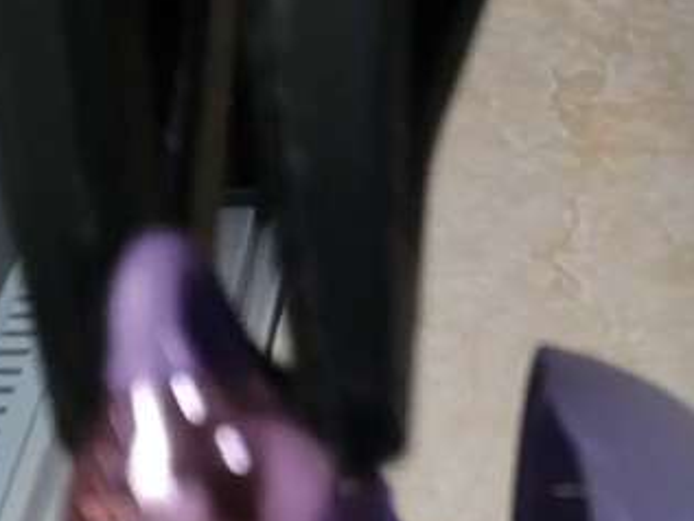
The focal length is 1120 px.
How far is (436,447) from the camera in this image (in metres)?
0.404

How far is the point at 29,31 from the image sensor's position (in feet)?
0.240

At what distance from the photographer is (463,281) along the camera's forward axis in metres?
0.465

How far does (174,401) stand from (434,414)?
35.5 centimetres

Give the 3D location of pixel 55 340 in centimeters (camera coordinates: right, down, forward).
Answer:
(-2.0, 0.5, 7.4)

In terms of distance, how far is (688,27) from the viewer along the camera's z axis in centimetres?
58.4

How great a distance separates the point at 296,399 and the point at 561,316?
0.382 meters

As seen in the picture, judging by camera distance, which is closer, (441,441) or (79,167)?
(79,167)

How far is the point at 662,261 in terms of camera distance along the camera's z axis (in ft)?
1.497

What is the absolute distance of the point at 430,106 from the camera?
101mm

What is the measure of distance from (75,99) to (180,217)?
0.075ft

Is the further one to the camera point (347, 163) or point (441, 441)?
point (441, 441)

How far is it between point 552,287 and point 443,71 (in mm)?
359

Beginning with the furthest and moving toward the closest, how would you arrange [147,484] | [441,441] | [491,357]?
[491,357] → [441,441] → [147,484]

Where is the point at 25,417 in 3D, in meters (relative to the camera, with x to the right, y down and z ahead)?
(-0.130, 0.063, 0.439)

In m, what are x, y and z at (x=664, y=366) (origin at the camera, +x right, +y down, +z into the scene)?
(0.121, 0.041, 0.415)

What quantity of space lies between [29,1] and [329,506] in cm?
3.9

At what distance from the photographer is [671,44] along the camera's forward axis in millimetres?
573

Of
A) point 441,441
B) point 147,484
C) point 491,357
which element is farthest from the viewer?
point 491,357

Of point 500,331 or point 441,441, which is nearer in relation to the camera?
point 441,441

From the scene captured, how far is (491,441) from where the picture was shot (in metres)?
0.402

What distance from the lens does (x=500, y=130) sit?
539 mm

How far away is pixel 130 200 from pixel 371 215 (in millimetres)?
17
